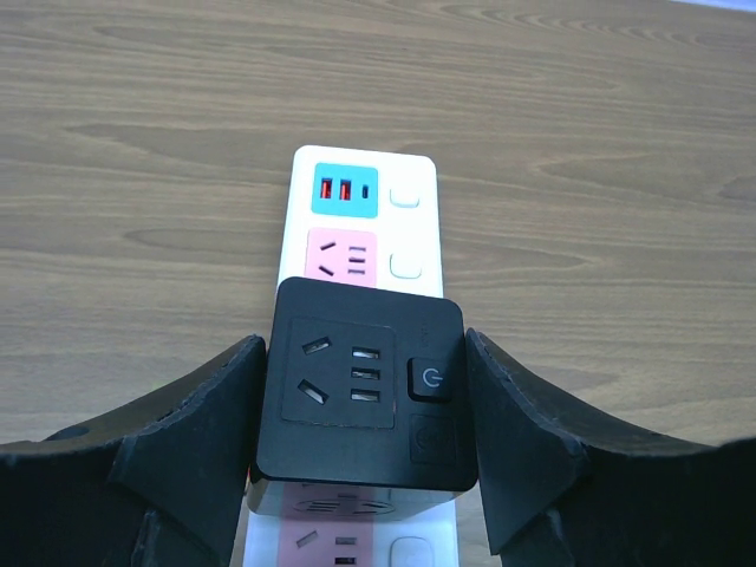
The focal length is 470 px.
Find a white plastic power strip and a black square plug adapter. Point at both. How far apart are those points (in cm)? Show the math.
White plastic power strip: pixel (363, 207), depth ≈ 21.8 cm
Black square plug adapter: pixel (366, 425), depth ≈ 11.7 cm
Offset in the image plane ≈ 7.2 cm
Depth offset = 21.8 - 11.7 = 10.1 cm
Total distance = √(offset in the image plane² + depth offset²) = √(7.2² + 10.1²) = 12.4 cm
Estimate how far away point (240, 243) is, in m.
0.229
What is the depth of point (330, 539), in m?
0.160
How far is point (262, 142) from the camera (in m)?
0.257
